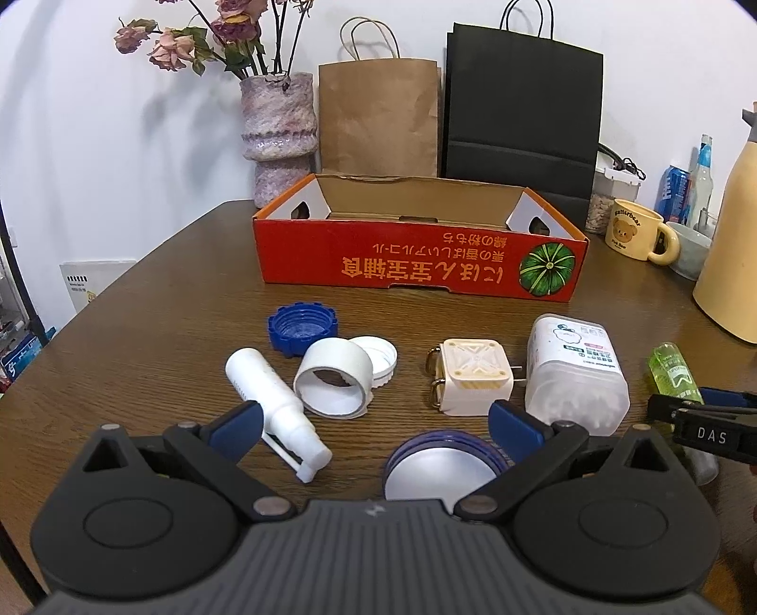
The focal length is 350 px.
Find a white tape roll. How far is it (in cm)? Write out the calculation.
Location: (335, 355)
Opposite edges: (300, 364), (371, 392)
Span in pixels = sqrt((371 - 300)^2 + (392 - 364)^2) = 76 px
Real span ≈ 4.3 cm
Depth = focal length * real span / span in pixels = 350 * 4.3 / 76 = 19.8 cm
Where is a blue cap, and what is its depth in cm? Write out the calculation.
Location: (298, 325)
Opposite edges: (269, 338), (336, 318)
Span in pixels = sqrt((336 - 269)^2 + (338 - 318)^2) = 70 px
Real span ≈ 5.3 cm
Depth = focal length * real span / span in pixels = 350 * 5.3 / 70 = 26.5 cm
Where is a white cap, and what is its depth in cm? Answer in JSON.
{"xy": [382, 353], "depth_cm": 24.0}
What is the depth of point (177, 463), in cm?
7.7
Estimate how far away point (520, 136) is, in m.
0.465
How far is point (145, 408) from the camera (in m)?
0.208
